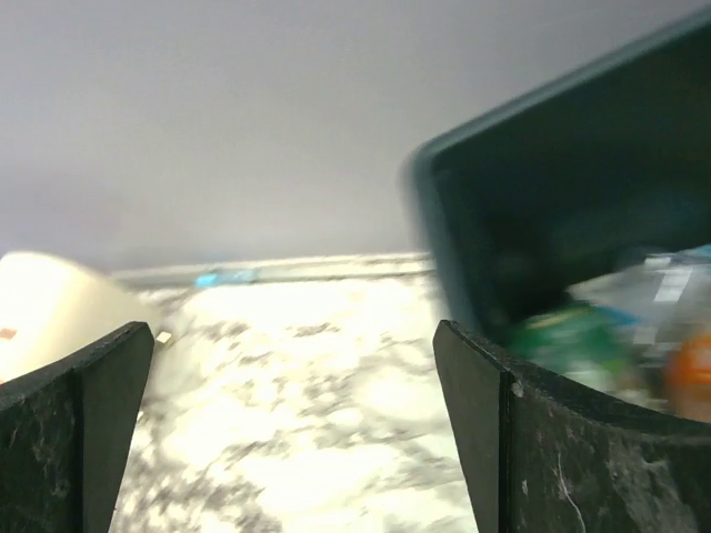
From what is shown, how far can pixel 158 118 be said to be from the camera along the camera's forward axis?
48.9cm

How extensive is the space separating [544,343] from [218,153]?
15.66 inches

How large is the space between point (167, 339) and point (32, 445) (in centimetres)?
73.0

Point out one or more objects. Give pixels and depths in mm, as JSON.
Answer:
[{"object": "bin", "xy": [593, 154], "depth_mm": 294}]

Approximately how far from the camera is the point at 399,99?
428mm

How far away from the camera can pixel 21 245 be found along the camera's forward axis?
2.789 feet

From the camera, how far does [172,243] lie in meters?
0.757

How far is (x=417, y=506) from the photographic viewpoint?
512 millimetres

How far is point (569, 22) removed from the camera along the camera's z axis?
1.133 feet

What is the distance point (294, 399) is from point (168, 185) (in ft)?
1.064

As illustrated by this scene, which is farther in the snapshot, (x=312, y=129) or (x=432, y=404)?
(x=432, y=404)

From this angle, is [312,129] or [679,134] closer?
[679,134]

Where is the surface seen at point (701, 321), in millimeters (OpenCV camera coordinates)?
(200, 32, 296)

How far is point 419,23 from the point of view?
359mm

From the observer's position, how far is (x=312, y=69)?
0.408m

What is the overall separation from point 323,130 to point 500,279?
22.5 centimetres

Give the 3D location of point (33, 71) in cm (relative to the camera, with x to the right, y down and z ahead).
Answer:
(-32.4, -19.7, 45.5)
